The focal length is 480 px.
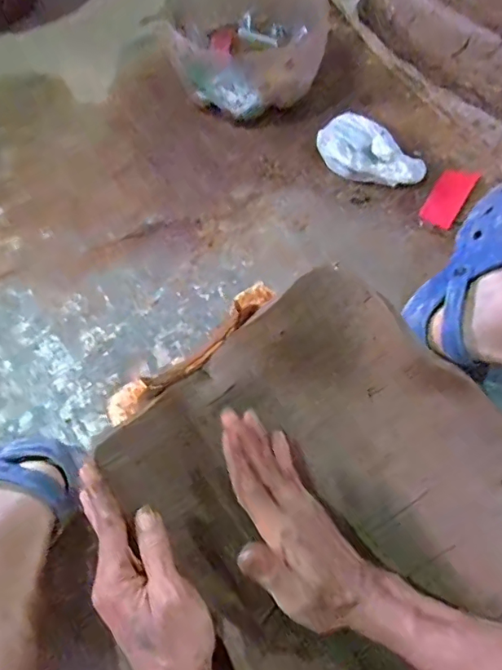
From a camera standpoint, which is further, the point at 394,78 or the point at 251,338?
the point at 394,78

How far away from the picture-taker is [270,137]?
77.0 cm

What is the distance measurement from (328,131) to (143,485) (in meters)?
0.552

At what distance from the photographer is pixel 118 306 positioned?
0.636 meters

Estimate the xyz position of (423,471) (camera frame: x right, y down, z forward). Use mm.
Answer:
(153, 121, 436)

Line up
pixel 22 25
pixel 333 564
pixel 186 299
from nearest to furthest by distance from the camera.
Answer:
pixel 333 564 < pixel 186 299 < pixel 22 25

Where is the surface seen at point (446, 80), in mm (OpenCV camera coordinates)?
(307, -401, 772)

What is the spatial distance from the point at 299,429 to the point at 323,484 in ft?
0.190

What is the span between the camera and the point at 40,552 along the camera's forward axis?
436 millimetres

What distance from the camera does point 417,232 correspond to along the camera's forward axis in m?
0.681

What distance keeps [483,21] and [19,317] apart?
2.440 ft

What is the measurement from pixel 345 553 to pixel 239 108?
1.994 ft

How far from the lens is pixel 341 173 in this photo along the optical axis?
71.2 cm

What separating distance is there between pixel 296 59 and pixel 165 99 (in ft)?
0.703

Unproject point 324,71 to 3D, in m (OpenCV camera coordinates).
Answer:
(0.117, -0.417, 0.769)

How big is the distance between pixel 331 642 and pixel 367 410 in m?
0.192

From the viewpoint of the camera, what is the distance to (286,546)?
371mm

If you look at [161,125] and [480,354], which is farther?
[161,125]

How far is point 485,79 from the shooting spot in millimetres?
720

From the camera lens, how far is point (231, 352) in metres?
0.480

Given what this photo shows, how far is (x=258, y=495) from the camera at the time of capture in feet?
1.257

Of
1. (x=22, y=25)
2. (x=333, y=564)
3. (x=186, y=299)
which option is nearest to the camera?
(x=333, y=564)

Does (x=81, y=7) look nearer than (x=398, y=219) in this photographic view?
No
